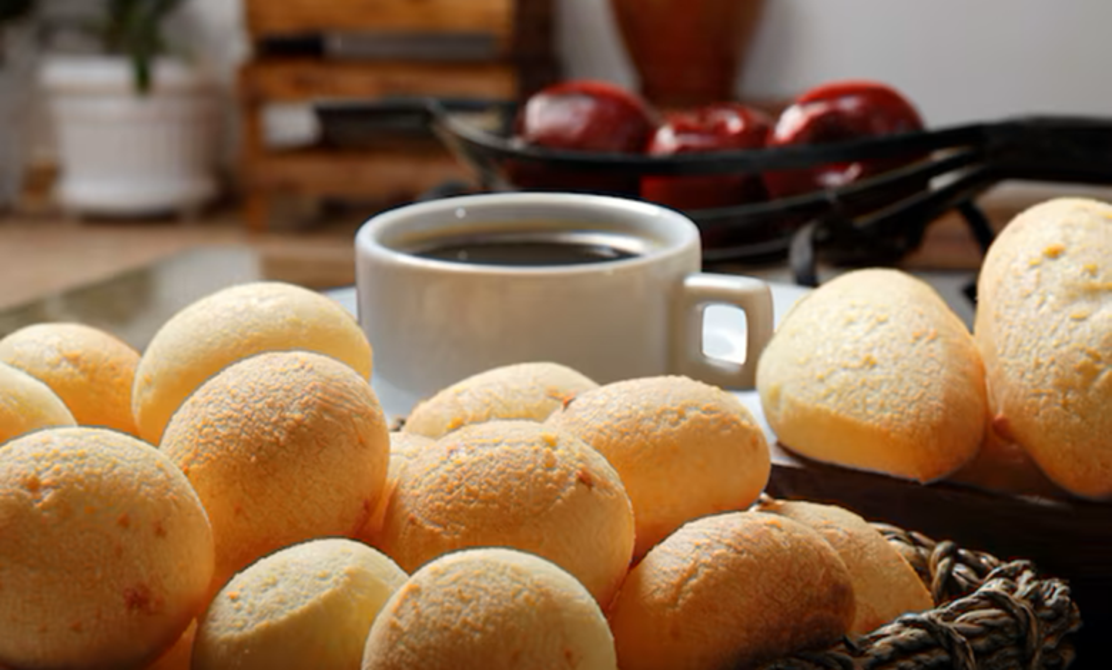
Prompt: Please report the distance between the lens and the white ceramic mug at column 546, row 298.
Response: 18.3 in.

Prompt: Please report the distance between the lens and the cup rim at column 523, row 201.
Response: 20.9 in.

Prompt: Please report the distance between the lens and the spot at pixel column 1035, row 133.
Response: 21.3 in.

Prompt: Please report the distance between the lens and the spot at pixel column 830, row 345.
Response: 17.0 in.

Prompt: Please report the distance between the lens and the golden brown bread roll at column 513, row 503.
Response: 13.4 in.

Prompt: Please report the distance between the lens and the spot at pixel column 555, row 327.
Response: 18.4 in.

